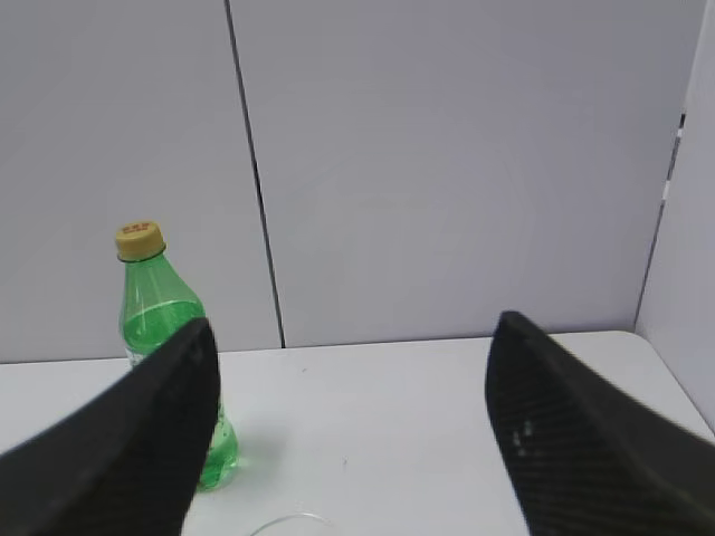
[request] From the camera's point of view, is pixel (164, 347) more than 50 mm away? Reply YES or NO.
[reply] YES
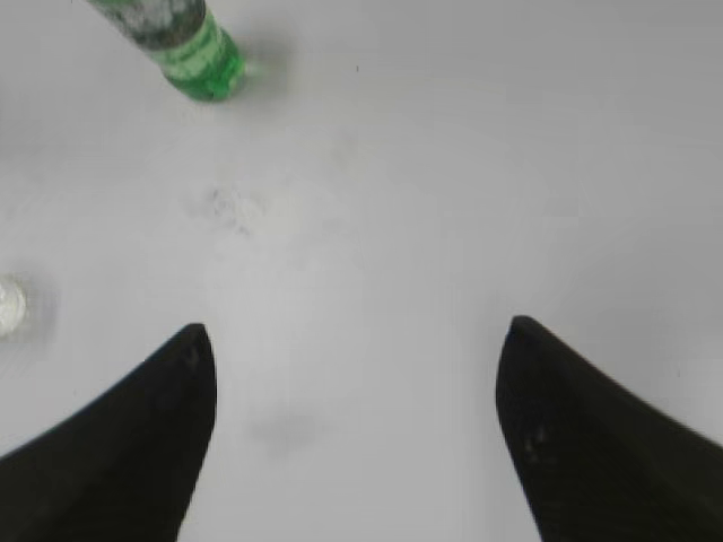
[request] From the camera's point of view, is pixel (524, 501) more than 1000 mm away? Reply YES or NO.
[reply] NO
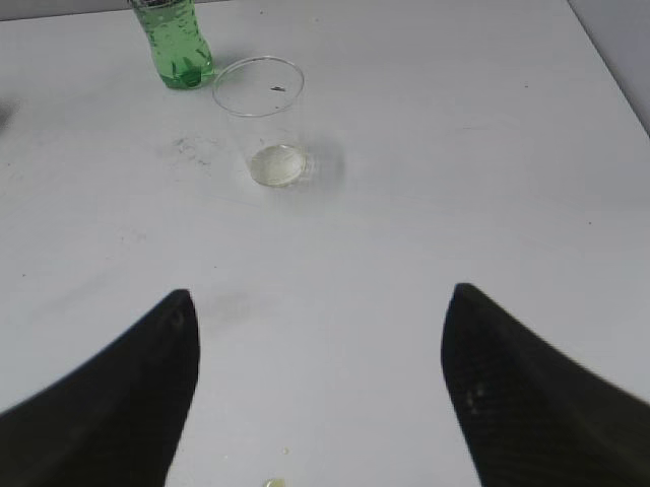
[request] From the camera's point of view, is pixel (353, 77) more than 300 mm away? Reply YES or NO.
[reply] YES
